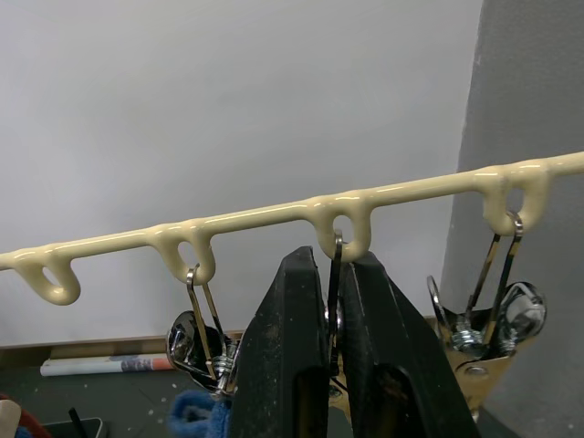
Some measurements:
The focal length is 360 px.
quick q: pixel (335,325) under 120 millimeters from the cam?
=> Yes.
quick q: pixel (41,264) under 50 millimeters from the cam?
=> No.
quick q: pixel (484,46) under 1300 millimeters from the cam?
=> Yes.
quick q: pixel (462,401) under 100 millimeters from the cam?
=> Yes.
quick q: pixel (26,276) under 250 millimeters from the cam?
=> Yes.
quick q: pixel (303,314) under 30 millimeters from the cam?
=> No.
